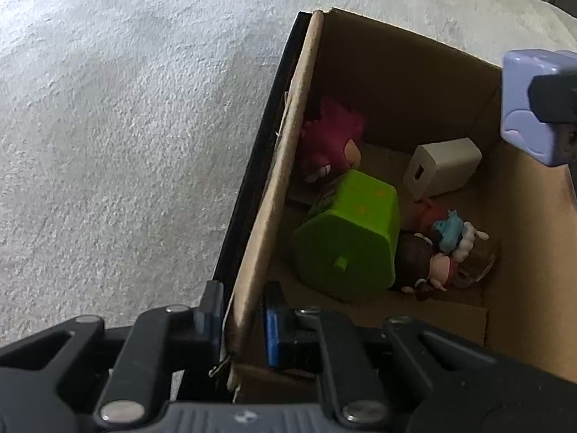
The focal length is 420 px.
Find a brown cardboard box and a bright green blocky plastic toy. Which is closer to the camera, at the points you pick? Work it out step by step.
Brown cardboard box: pixel (420, 91), depth ≈ 22.8 cm
Bright green blocky plastic toy: pixel (346, 241), depth ≈ 18.0 cm
Compare the depths: 18.0 < 22.8
Closer to the camera: bright green blocky plastic toy
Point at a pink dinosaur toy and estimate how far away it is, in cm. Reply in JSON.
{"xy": [327, 144], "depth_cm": 22.1}
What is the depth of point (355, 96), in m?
0.245
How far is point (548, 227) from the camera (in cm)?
16.7
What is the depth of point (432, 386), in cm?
6.2
